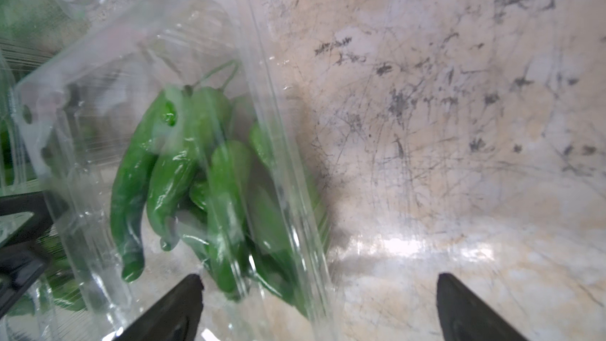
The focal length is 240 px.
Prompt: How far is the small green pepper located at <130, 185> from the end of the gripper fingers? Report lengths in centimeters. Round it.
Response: 11

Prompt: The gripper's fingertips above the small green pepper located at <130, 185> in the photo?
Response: no

